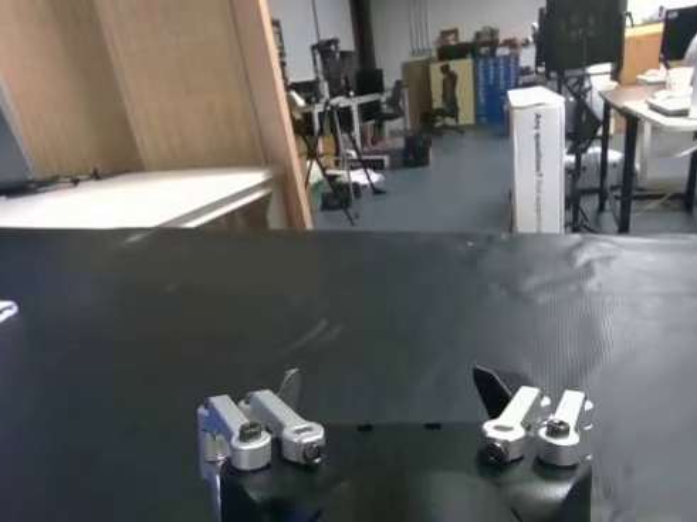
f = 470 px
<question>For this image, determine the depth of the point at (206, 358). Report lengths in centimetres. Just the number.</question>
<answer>39.0</answer>
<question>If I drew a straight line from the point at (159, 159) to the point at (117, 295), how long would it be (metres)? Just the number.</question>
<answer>1.343</answer>
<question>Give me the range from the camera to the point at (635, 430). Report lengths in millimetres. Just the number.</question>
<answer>249</answer>
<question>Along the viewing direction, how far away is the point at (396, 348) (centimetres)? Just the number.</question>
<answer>36.2</answer>
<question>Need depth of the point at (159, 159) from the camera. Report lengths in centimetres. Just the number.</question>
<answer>175.4</answer>
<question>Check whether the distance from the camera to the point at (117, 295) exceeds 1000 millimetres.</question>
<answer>no</answer>
